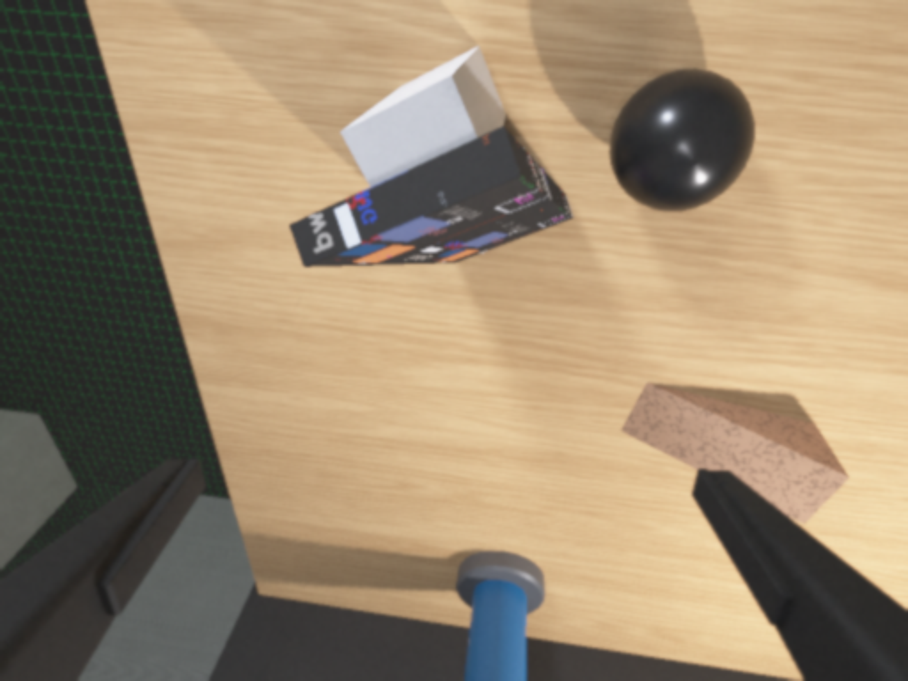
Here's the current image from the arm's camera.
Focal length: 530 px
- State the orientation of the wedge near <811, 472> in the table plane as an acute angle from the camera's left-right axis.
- 12 degrees
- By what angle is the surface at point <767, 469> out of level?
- 22 degrees
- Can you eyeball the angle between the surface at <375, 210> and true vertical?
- 63 degrees
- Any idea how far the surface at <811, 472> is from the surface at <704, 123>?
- 25.9 cm
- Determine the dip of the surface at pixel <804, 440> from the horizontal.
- 90 degrees
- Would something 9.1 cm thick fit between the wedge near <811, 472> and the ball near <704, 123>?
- yes
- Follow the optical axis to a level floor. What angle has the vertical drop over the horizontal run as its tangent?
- 55 degrees
